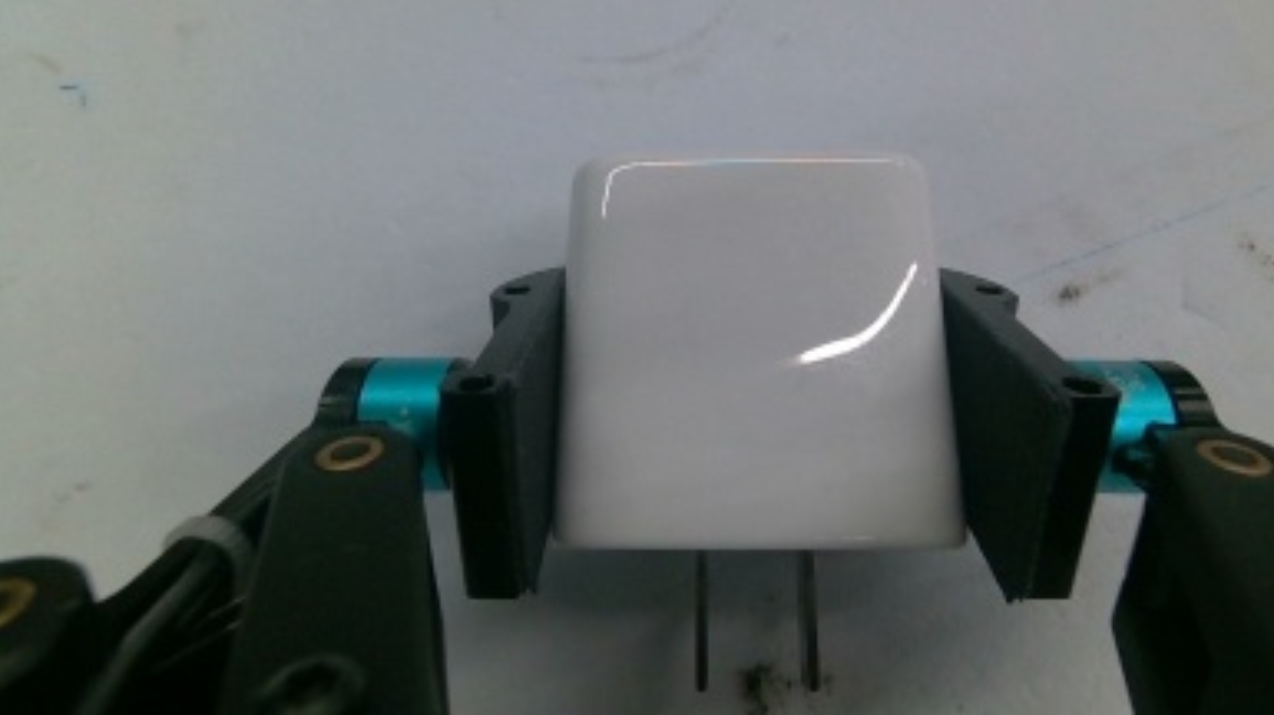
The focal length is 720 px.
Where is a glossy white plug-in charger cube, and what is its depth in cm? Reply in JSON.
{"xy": [756, 428], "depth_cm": 7.4}
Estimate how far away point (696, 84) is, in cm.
12.8
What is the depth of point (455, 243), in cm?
11.9
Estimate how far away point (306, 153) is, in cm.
12.5
